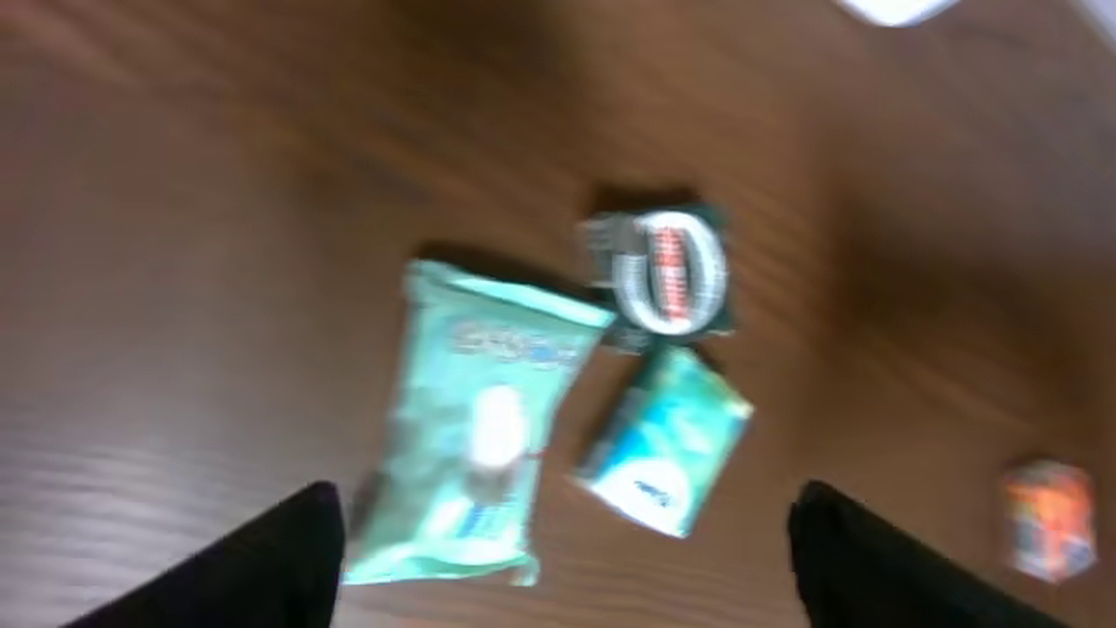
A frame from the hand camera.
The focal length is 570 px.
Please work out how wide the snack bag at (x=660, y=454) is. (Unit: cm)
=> Somewhere near 5.5 centimetres.
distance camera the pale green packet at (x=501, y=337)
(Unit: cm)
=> About 22.0 centimetres.
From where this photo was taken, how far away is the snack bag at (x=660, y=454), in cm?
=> 25.1 centimetres from the camera.
